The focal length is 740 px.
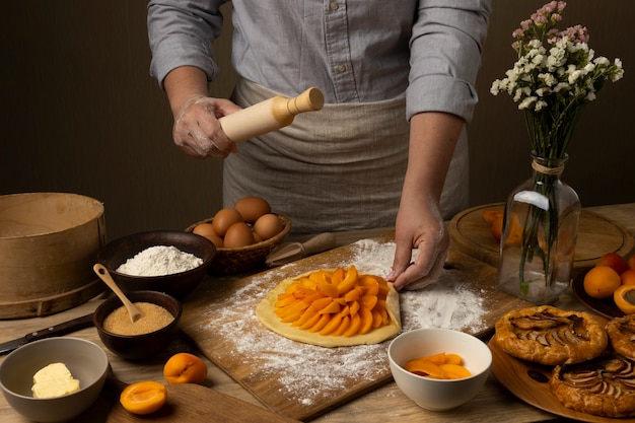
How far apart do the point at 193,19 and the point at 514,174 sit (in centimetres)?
219

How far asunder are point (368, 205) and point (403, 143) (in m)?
0.20

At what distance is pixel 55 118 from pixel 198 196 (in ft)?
2.39

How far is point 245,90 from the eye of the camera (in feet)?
7.02

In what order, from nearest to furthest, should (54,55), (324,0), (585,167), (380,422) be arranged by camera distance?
(380,422) → (324,0) → (54,55) → (585,167)

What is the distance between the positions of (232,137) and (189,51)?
0.46 meters

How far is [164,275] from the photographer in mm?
1445

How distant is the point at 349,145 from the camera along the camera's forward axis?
6.68ft

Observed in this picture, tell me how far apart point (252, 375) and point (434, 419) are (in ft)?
1.03

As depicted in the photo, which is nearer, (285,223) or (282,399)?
(282,399)

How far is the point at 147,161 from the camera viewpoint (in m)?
3.41

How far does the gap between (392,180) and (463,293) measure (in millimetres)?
624

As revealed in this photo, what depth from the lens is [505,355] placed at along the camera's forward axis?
128 centimetres

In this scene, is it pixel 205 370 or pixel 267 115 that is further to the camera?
pixel 267 115

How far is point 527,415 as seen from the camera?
3.83ft

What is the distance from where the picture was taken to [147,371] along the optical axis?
1.29 meters

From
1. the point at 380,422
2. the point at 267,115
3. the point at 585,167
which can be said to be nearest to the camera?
the point at 380,422

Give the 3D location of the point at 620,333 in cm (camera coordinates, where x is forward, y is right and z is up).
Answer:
(127, 52, -21)

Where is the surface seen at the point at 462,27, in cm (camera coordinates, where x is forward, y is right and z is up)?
(179, 35, 44)

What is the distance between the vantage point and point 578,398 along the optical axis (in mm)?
1125

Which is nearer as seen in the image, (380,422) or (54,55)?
(380,422)

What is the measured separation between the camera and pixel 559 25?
11.6 feet

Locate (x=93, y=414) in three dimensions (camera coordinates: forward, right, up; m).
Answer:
(1.18, -0.36, -0.32)
